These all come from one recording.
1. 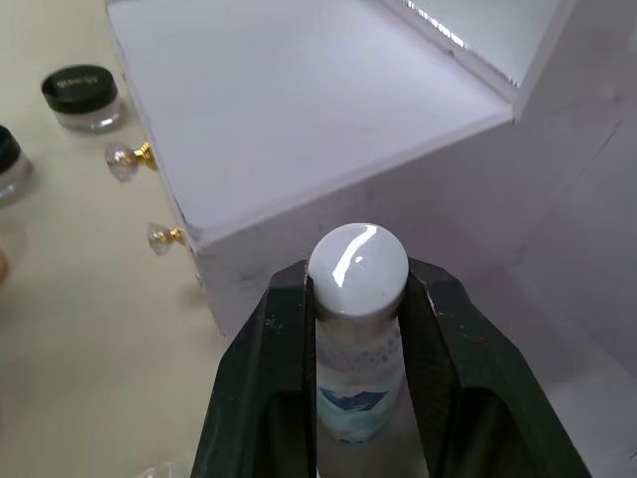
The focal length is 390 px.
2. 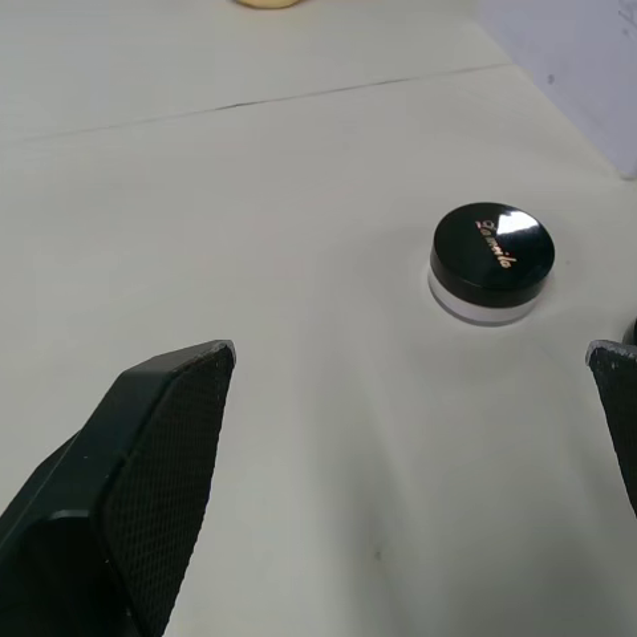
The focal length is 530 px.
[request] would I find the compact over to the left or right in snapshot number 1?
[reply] left
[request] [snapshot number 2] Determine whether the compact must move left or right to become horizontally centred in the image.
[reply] left
